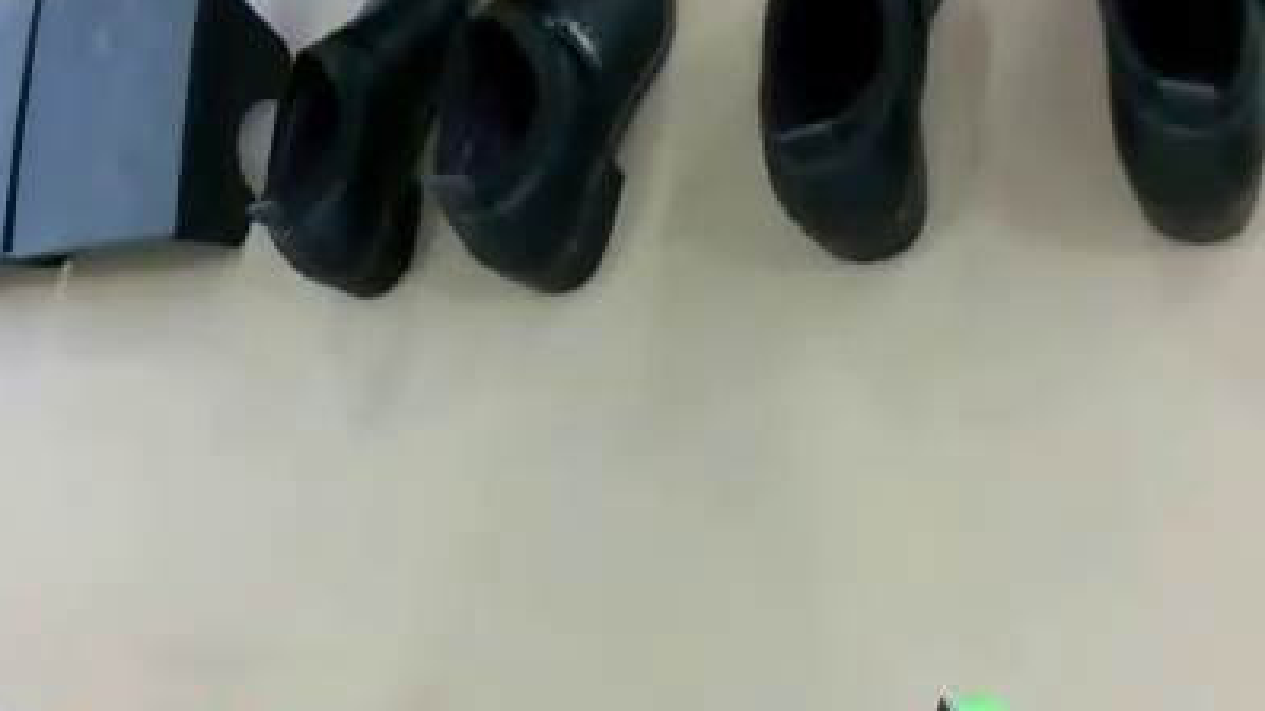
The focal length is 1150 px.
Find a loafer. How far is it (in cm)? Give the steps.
Location: (556, 62)
Opposite edges: (456, 47), (639, 104)
Size in the image = √((639 - 456)² + (104 - 47)²) = 192 px
Actual size ≈ 10.4 cm
Depth = focal length × actual size / size in the image = 1150 × 10.4 / 192 = 62.3 cm
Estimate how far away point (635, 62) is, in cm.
61.5
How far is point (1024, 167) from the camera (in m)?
0.515
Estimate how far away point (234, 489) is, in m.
0.709
